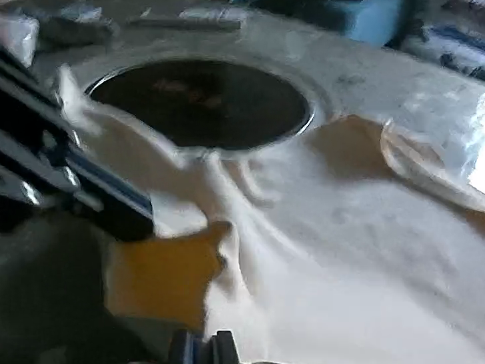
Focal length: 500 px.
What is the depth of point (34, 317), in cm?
27.0
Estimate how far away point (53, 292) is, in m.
0.286
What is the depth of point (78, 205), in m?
0.206
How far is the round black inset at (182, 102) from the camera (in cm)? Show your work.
True span ~ 23.4 cm
Edge pixels: (92, 96), (312, 111)
Span in pixels = sqrt((312 - 92)**2 + (111 - 96)**2) = 221 px
Distance from the camera = focal length * true span / span in pixels = 500 * 23.4 / 221 = 52.9 cm
